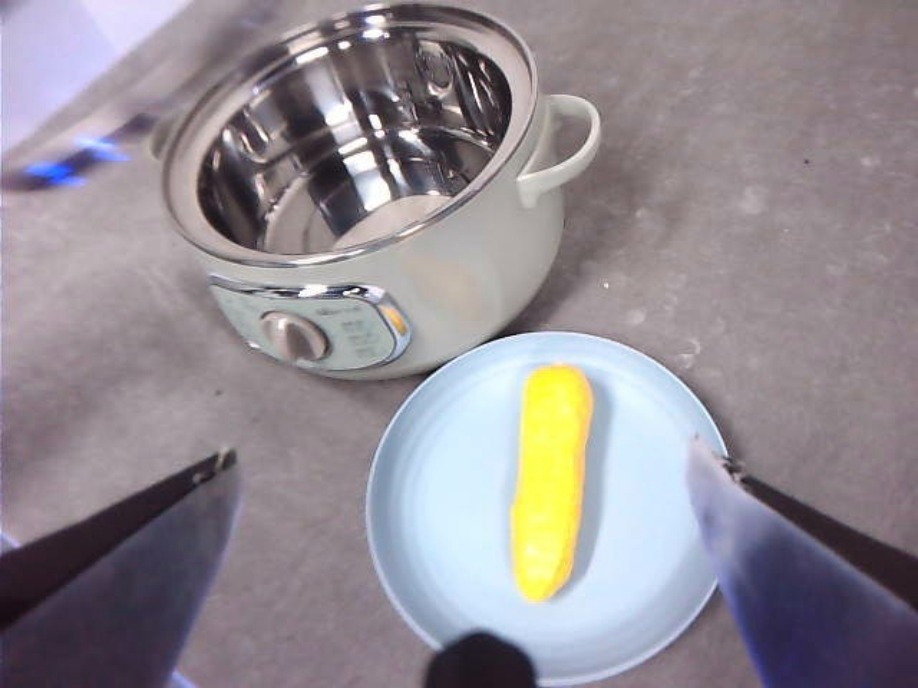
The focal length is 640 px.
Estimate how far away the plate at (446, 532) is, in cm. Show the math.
Physical span ≈ 18.7 cm
Edges: (530, 655), (562, 331)
Span in the image = √((562 − 530)² + (655 − 331)²) = 326 px
Distance = focal length × physical span ÷ span in the image = 640 × 18.7 ÷ 326 = 36.7 cm
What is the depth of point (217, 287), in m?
0.379
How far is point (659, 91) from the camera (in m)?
0.560
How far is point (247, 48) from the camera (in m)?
0.762
